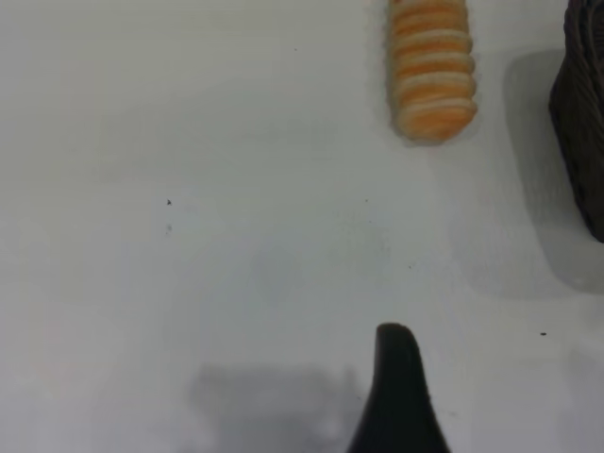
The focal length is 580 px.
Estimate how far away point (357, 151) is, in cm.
46.0
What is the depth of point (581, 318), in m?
0.430
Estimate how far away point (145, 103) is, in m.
0.467
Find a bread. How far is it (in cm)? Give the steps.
Location: (433, 71)
Opposite edges: (388, 71), (474, 71)
Size in pixels = 474 - 388 = 86 px
Real size ≈ 6.5 cm
Depth = focal length * real size / size in pixels = 580 * 6.5 / 86 = 43.8 cm
